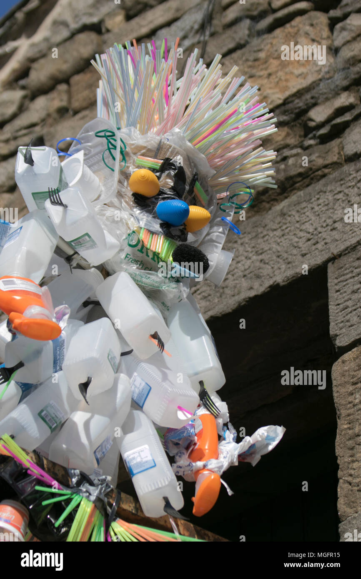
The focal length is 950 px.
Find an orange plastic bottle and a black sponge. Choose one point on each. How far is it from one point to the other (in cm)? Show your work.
Orange plastic bottle: at (204, 475), depth ≈ 184.3 cm
Black sponge: at (190, 255), depth ≈ 199.7 cm
Offset across the image ≈ 43.6 cm
Depth offset = 199.7 - 184.3 = 15.4 cm
Distance = √(offset across the image² + depth offset²) = √(43.6² + 15.4²) = 46.2 cm
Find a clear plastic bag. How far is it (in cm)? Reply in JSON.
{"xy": [169, 179], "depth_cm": 206.5}
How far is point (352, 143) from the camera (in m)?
2.376
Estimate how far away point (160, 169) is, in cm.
206.4
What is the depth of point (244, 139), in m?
2.162
